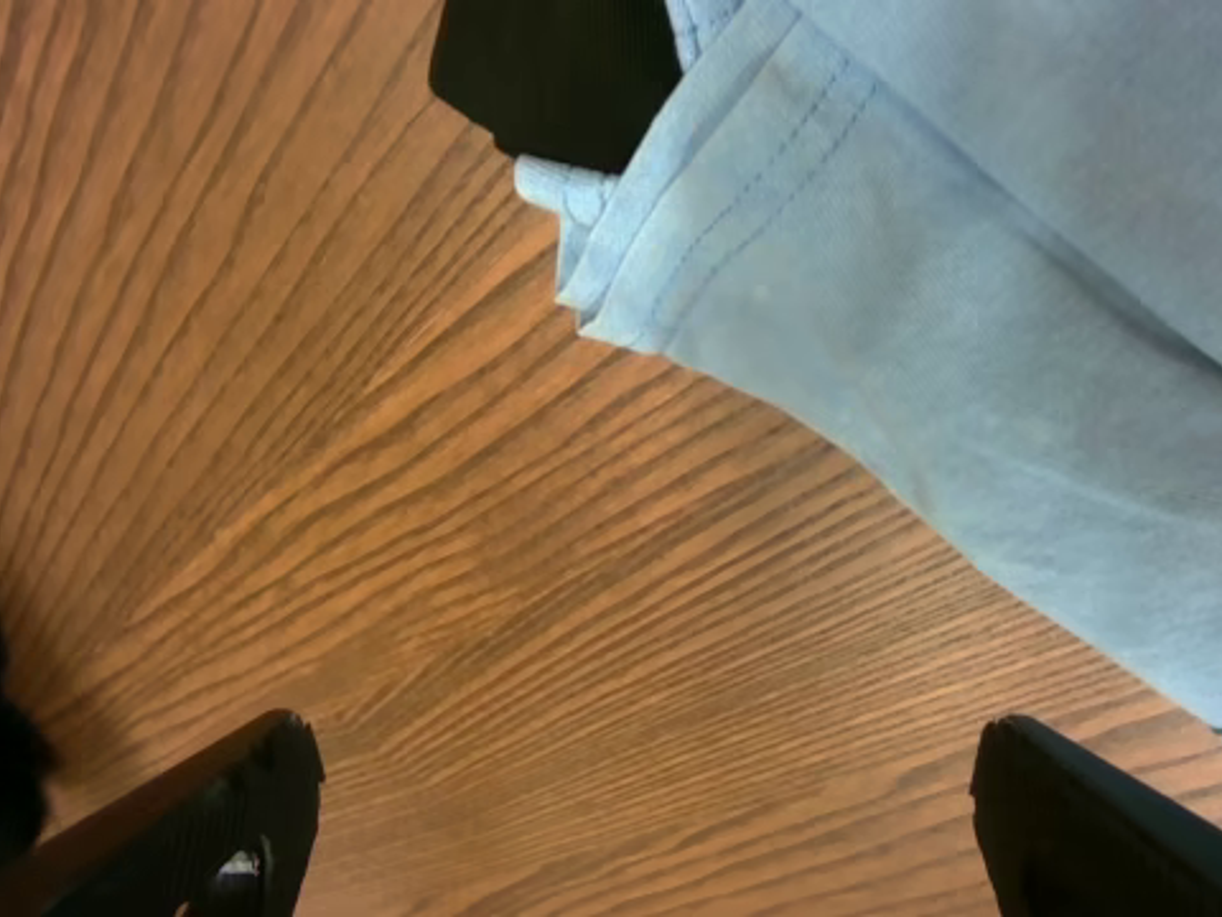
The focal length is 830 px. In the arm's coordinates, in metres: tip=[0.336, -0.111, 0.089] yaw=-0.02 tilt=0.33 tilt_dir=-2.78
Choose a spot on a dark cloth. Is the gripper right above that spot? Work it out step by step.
Dark cloth: at (553, 67)
Where the gripper would land: (777, 412)
Error right in the image ≈ -0.038 m
Error up in the image ≈ 0.064 m
Image right, in the arm's axes = (cos(yaw), sin(yaw)) = (cos(-0.02), sin(-0.02)) = (1.000, -0.020)
Image up, in the arm's axes = (-sin(yaw), cos(yaw)) = (0.020, 1.000)
Move = error right × image right + error up × image up = -0.038 × (1.000, -0.020) + 0.064 × (0.020, 1.000) = (-0.037, 0.065) m
Target = tip + move = (0.336, -0.111) + (-0.037, 0.065) = (0.299, -0.046) m
Distance to move = √((-0.037)² + 0.065²) = 0.075 m
Lined up (within 0.02 m)? 0.075 ≥ 0.02, so no
